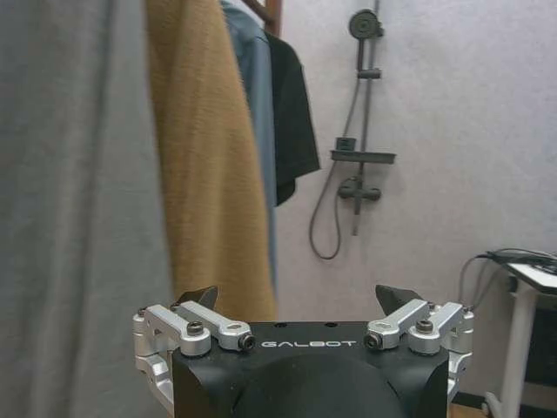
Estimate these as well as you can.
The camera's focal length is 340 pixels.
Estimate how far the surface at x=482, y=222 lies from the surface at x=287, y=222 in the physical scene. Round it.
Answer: ~3 feet.
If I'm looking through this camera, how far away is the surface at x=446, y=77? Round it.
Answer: ~5 feet.
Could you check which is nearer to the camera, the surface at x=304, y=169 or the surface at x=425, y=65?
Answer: The surface at x=304, y=169.
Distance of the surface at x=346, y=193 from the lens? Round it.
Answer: ~5 feet.
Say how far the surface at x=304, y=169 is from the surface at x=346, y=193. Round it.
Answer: ~3 feet.
